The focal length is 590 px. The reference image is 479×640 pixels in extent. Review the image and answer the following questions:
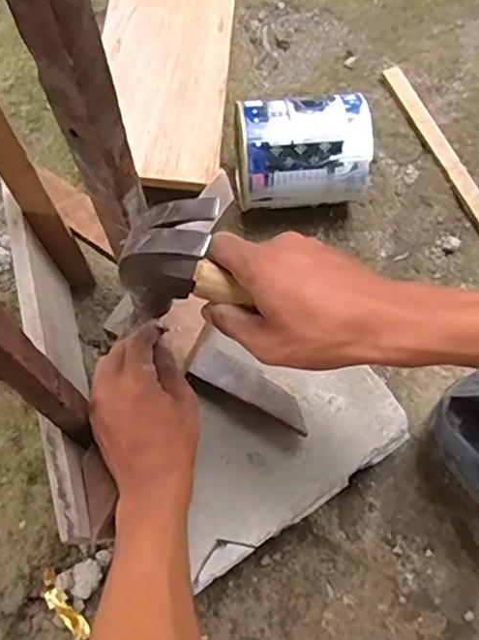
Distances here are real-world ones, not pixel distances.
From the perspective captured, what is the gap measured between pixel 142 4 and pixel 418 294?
0.566 meters

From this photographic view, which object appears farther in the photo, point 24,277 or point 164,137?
point 164,137

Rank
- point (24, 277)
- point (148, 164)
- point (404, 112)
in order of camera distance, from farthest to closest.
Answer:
point (404, 112) → point (148, 164) → point (24, 277)

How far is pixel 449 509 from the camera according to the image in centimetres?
57.3

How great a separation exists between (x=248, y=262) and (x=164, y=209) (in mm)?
57

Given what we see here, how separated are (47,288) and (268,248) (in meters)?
0.261

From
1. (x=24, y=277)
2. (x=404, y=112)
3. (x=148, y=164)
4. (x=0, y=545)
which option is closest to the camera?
(x=24, y=277)

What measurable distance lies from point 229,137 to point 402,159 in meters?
0.201

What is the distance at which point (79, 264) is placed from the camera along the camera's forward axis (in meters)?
0.585

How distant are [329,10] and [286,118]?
27.2cm

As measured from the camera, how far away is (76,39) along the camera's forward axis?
0.825 ft

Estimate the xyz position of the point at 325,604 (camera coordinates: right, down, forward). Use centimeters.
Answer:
(7.9, 26.3, 53.9)

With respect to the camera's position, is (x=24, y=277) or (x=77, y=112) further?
(x=24, y=277)

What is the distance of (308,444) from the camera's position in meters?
0.509

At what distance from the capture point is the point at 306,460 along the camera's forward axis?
505mm

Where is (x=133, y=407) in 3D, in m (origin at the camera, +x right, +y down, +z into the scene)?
(-0.073, 0.060, 0.400)

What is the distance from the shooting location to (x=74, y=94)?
27.6 cm

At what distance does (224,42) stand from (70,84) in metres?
0.487

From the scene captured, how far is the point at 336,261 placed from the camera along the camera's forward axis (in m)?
0.334

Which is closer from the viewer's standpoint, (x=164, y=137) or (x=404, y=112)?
(x=164, y=137)

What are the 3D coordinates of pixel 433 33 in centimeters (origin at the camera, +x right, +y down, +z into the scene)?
(23.9, -35.4, 74.8)

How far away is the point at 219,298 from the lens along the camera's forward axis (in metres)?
0.371

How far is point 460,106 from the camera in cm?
71.3
